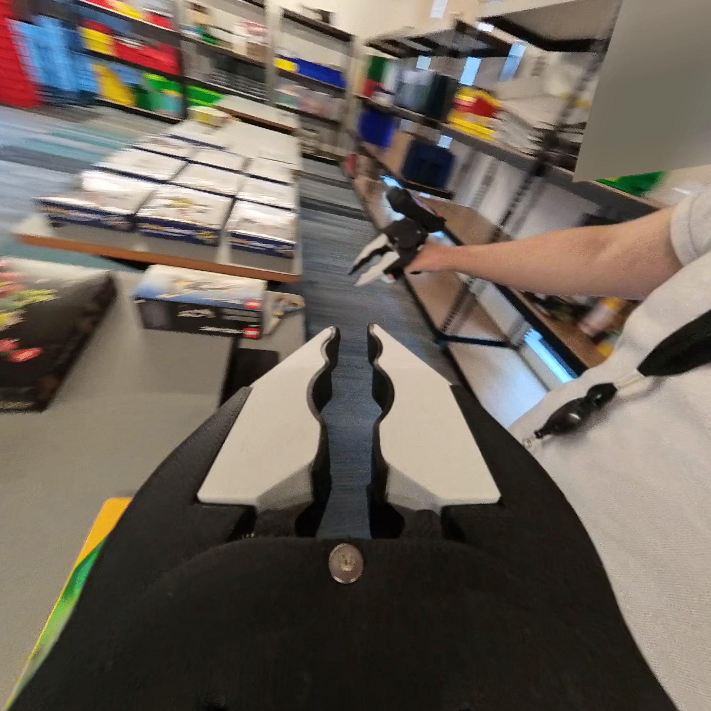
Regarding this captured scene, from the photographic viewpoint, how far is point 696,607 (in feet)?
0.56

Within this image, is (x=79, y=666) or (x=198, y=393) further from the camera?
(x=198, y=393)

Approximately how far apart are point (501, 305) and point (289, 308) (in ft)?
6.93

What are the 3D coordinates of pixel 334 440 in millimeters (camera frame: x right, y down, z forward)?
(-98, 395, 1394)

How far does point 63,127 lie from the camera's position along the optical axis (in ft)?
11.81

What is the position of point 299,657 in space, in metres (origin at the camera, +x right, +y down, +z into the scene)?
(-0.008, 0.041, 0.041)

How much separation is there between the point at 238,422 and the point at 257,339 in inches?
27.90

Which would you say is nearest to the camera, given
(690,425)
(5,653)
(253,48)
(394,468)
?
(394,468)

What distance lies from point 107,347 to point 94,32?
6647 millimetres

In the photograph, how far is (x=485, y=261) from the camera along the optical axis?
512mm

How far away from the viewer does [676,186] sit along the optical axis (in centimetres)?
143.2

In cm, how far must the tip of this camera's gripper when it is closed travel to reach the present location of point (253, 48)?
671.6

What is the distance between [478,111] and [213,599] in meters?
2.80

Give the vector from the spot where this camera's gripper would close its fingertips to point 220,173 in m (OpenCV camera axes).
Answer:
(-0.623, -0.829, 1.229)

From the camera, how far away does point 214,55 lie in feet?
15.22

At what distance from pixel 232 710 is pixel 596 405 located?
1.048 feet

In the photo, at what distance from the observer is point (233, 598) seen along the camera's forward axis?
46mm

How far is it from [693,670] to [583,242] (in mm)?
447

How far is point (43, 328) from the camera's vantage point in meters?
0.55

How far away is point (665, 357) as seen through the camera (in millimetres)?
226

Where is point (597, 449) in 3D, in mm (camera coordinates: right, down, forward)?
(203, 79, 250)

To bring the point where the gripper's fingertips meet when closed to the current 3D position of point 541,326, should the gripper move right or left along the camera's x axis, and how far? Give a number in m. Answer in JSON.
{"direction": "right", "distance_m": 0.852}

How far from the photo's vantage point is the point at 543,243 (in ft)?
1.50

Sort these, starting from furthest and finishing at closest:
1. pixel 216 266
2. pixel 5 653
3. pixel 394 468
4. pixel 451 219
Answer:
1. pixel 451 219
2. pixel 216 266
3. pixel 5 653
4. pixel 394 468

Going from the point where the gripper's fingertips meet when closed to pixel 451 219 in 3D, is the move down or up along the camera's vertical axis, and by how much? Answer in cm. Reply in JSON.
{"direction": "up", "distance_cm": 103.5}

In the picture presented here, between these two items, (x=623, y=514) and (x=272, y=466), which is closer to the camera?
(x=272, y=466)

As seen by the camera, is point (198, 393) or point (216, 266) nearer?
point (198, 393)
